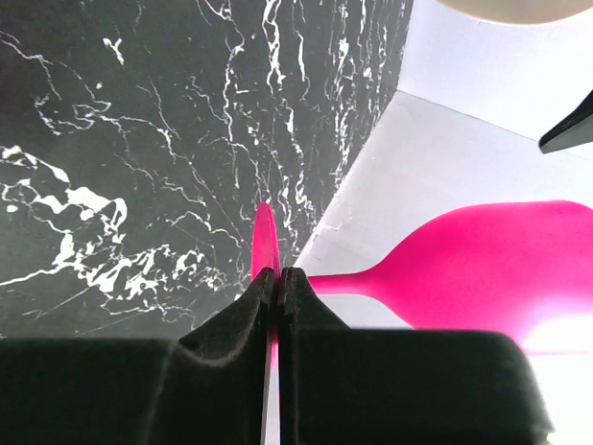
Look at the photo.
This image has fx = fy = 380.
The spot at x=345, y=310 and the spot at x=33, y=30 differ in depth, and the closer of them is the spot at x=33, y=30.
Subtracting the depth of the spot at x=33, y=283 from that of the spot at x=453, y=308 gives -3.8cm.
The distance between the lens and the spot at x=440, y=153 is 81.2cm.
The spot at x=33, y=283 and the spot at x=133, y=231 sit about 7.0cm from each other.
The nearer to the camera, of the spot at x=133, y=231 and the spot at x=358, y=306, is the spot at x=133, y=231.
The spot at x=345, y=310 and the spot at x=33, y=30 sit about 65.2cm from each other.
